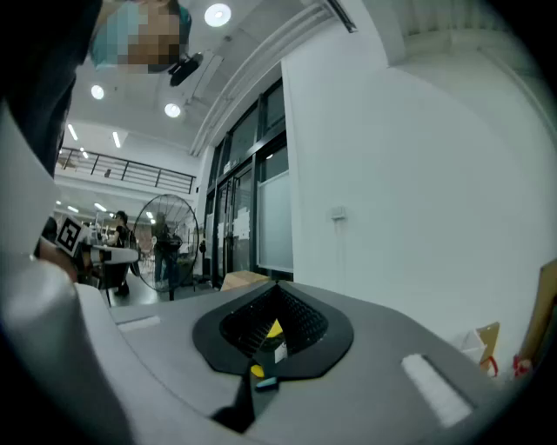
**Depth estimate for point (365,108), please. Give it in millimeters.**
688 millimeters

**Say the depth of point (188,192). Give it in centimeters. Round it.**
431 centimeters

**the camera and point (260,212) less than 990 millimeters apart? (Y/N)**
N

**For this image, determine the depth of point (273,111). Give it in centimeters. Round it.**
218 centimeters

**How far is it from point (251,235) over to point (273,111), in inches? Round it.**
95 inches

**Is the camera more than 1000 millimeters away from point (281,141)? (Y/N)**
Y

